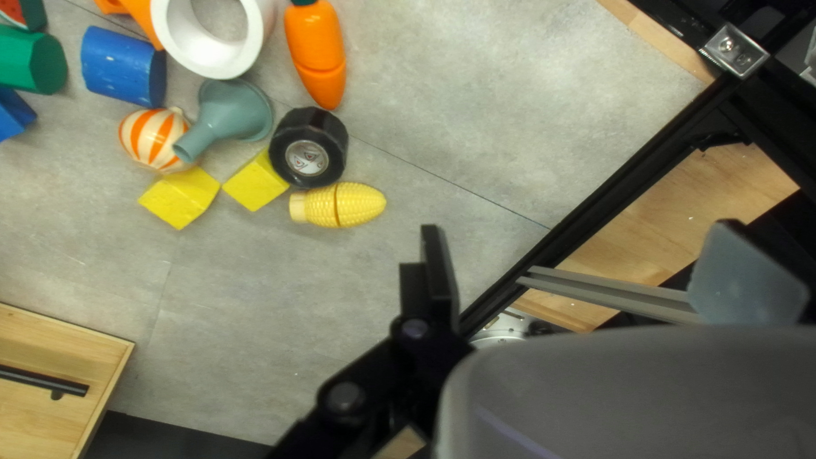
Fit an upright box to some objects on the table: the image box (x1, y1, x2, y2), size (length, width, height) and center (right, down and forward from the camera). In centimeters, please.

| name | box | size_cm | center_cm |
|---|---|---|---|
| orange striped ball | [119, 108, 193, 173] | [4.0, 3.6, 5.1] | [-17.7, -7.3, 33.2] |
| black tape roll | [269, 107, 348, 189] | [5.7, 5.4, 3.4] | [-7.3, -6.5, 34.6] |

